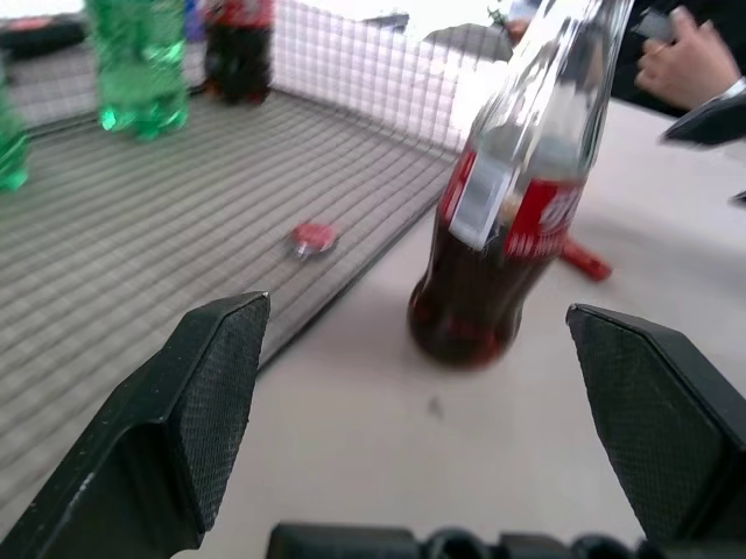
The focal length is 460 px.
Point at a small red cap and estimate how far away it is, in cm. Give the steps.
Location: (312, 239)
Endpoints: (296, 243), (333, 232)
Size in the image = √((333 − 296)² + (243 − 232)²) = 39 px
Physical size ≈ 2.3 cm
Distance from the camera = focal length × physical size ÷ size in the image = 460 × 2.3 ÷ 39 = 27.1 cm
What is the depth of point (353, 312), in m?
0.234
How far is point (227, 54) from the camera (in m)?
0.373
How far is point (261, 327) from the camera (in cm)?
9.5
